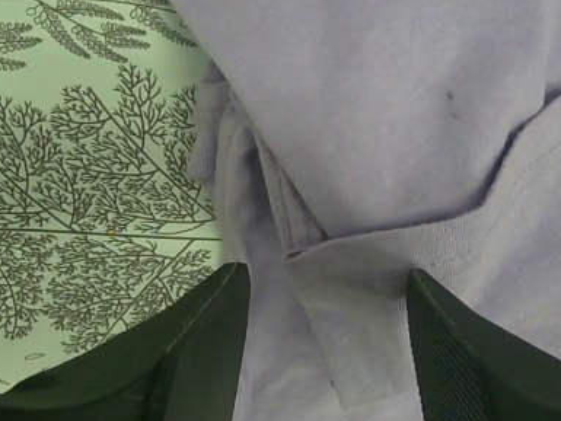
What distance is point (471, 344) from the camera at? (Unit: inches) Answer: 3.5 inches
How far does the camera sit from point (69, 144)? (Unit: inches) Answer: 6.4 inches
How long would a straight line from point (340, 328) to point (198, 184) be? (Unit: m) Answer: 0.061 meters
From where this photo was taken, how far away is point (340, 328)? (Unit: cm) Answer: 16.8 centimeters
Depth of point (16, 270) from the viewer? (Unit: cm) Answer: 17.8 centimeters
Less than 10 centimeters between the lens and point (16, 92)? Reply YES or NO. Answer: NO
